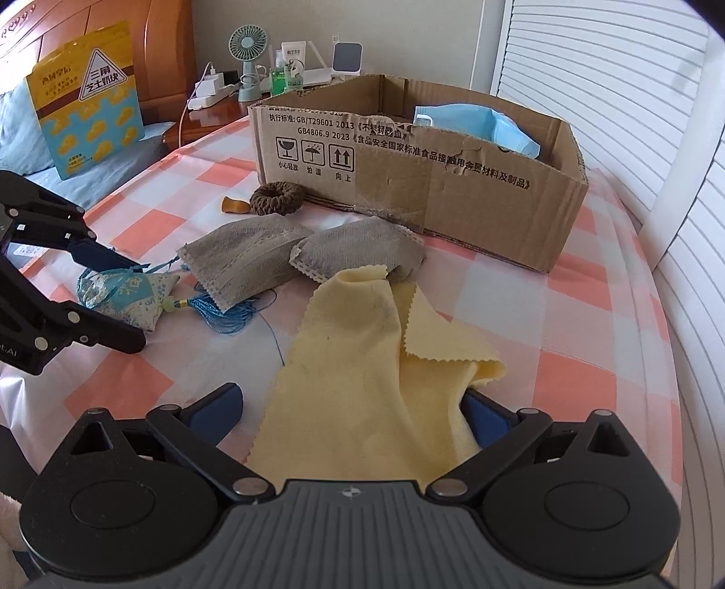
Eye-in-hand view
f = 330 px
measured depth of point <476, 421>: 11.1 centimeters
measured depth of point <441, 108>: 27.6 centimeters
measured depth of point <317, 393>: 15.0 centimeters
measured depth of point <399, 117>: 40.2 centimeters
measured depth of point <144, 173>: 32.6 centimeters
